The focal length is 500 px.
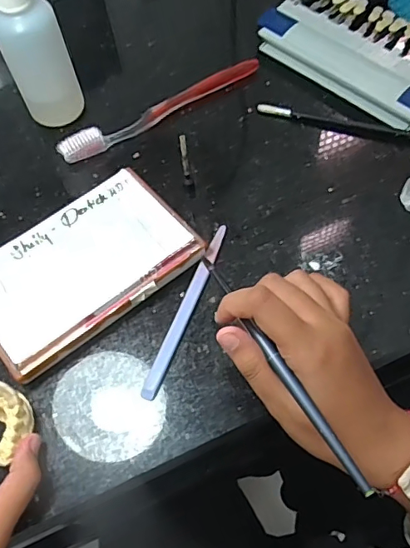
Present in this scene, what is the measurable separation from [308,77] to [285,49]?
0.105ft

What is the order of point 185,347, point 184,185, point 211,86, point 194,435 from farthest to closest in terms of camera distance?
point 211,86 → point 184,185 → point 185,347 → point 194,435

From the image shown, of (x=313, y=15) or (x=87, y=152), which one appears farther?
(x=313, y=15)

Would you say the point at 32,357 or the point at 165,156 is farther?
the point at 165,156

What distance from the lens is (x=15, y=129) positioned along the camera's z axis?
1.465 feet

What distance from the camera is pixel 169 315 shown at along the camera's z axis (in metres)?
0.34

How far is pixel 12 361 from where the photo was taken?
0.31 metres

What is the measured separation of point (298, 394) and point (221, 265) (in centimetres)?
13.1

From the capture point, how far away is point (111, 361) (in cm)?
32.9

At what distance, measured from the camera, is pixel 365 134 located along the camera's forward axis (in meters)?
0.42

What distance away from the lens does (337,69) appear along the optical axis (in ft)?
1.46

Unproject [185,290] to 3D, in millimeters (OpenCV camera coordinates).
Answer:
(-13, 12, 353)

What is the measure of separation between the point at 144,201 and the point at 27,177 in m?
0.11

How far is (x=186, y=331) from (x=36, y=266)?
112mm

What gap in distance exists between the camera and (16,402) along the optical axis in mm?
296

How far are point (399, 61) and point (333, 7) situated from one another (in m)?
0.09

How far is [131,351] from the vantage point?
1.087 ft

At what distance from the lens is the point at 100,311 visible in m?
0.33

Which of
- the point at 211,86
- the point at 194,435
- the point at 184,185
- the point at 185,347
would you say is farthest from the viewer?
the point at 211,86

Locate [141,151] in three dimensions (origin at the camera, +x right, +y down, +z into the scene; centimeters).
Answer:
(-5.2, -9.9, 42.6)

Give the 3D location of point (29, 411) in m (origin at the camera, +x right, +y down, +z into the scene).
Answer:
(-0.107, 0.084, 0.302)

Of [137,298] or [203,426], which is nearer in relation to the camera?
[203,426]

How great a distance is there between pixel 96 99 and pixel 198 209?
154mm
